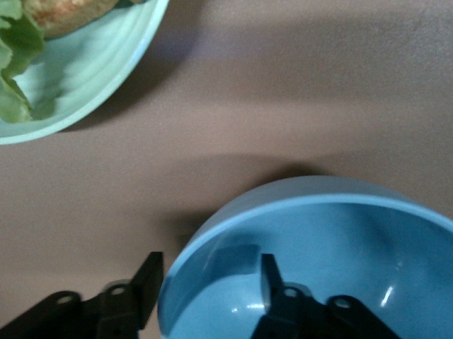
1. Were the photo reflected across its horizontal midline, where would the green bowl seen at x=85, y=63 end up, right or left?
left
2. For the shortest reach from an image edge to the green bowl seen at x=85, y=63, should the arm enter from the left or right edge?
left
